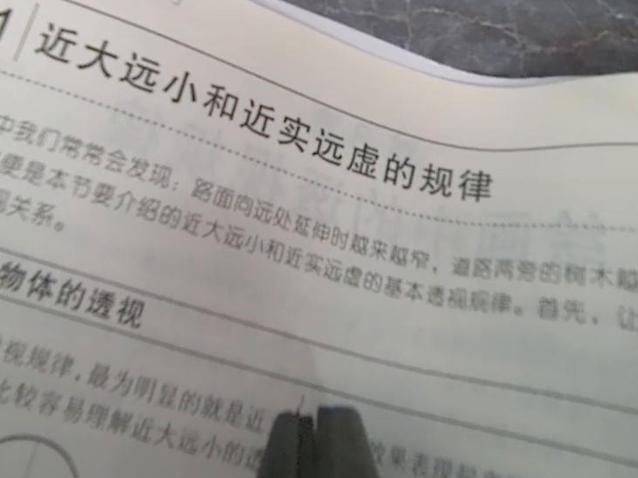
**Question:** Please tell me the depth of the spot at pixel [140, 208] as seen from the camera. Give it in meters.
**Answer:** 0.105 m

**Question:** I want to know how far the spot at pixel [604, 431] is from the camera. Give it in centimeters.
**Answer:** 10.0 cm

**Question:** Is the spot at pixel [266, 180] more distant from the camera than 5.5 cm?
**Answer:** Yes

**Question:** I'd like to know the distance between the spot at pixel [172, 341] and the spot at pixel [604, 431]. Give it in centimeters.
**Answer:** 7.0 cm

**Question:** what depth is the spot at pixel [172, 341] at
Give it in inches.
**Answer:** 4.0 in

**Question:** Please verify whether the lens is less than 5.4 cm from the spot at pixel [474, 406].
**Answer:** No

